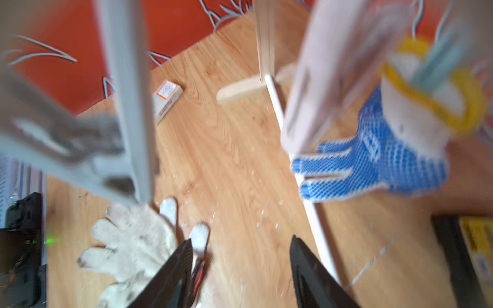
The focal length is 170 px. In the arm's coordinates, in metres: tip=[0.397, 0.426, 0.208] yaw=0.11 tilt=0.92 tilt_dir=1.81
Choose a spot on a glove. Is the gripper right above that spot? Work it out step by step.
Glove: at (368, 162)
Spot straight below the gripper: (263, 242)
Error right in the image ≈ 0.114 m
Error up in the image ≈ 0.069 m
Image right, in the arm's axes = (cos(yaw), sin(yaw)) = (cos(0.11), sin(0.11)) = (0.994, 0.110)
Image up, in the arm's axes = (-sin(yaw), cos(yaw)) = (-0.110, 0.994)
Move = error right × image right + error up × image up = 0.114 × (0.994, 0.110) + 0.069 × (-0.110, 0.994) = (0.106, 0.081) m
Target = tip + move = (0.397, 0.426) + (0.106, 0.081) = (0.503, 0.507) m
Length of the move = √(0.106² + 0.081²) = 0.133 m
Lined up (within 0.02 m)? 0.133 ≥ 0.02, so no
